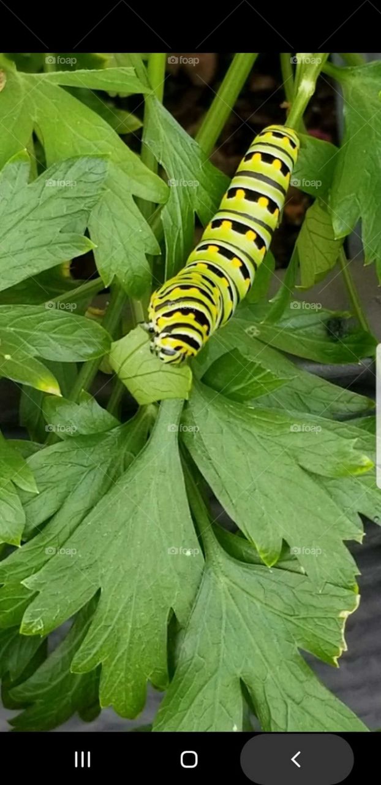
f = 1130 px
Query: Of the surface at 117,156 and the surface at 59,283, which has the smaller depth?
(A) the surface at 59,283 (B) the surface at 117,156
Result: B
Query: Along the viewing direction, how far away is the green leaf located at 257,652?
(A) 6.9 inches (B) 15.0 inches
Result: A
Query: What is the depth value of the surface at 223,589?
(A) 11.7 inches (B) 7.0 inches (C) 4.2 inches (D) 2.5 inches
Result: B
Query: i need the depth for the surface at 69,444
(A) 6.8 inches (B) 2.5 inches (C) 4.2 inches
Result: A
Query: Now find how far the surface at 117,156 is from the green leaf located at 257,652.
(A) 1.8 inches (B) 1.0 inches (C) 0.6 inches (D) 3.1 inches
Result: D
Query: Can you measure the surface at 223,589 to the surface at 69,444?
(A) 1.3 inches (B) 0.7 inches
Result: A
